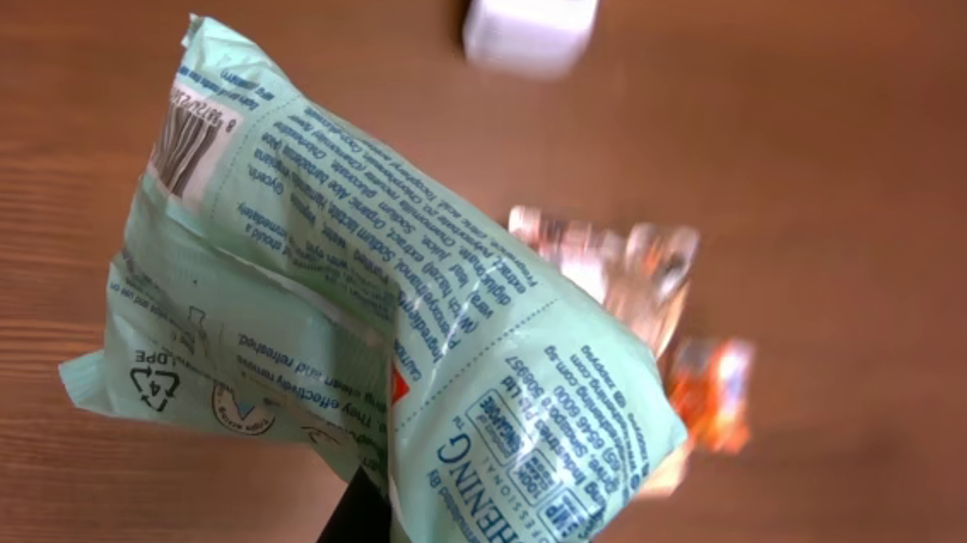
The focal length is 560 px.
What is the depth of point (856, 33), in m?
0.516
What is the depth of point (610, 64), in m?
0.469
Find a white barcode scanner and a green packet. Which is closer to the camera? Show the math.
White barcode scanner: at (532, 9), depth ≈ 39.2 cm
Green packet: at (339, 318), depth ≈ 8.1 cm
Compare the depths: 8.1 < 39.2
Closer: green packet
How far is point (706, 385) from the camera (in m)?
0.411
